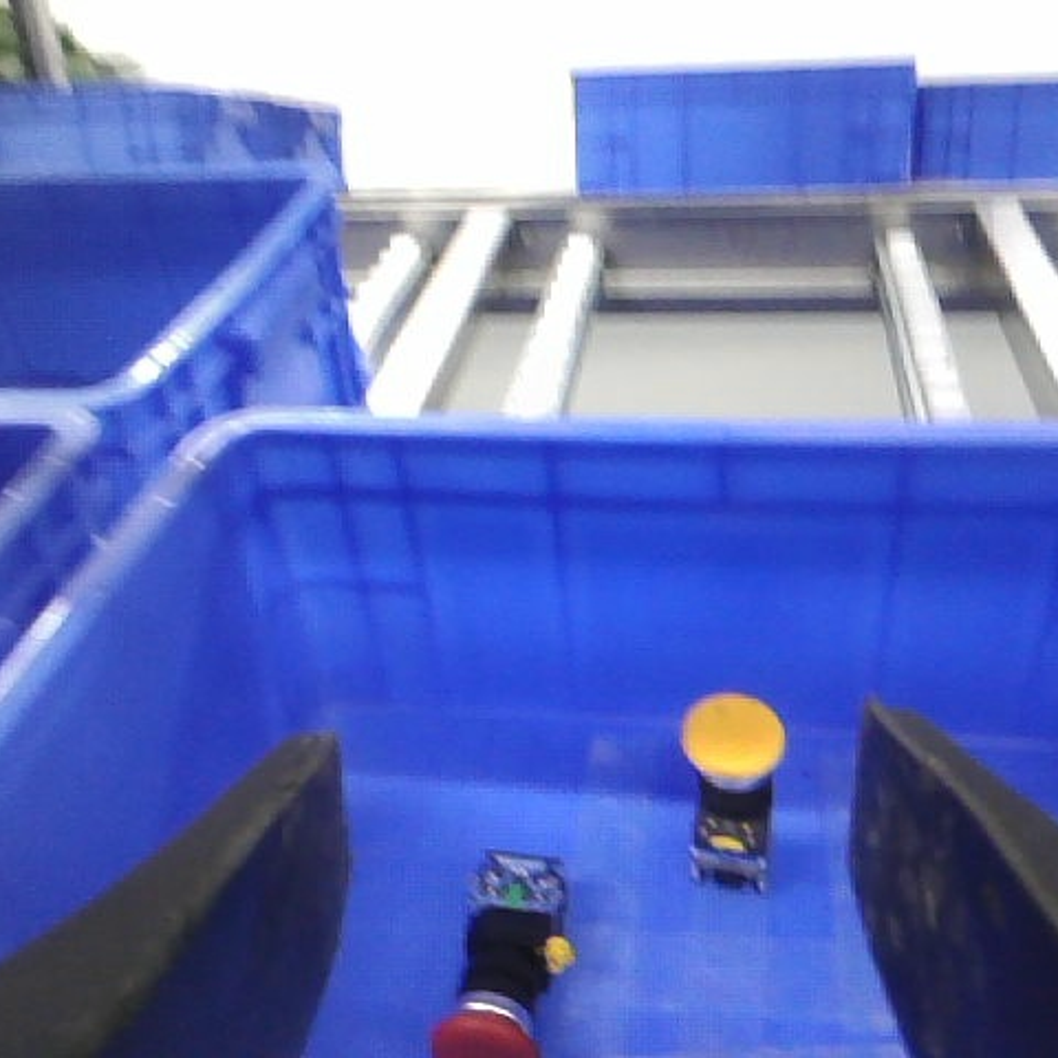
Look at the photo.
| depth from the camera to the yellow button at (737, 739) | 40.9 centimeters |
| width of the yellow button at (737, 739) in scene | 3.8 centimeters |
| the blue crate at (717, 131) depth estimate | 140.5 centimeters |
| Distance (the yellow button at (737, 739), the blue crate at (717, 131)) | 115.4 centimeters |
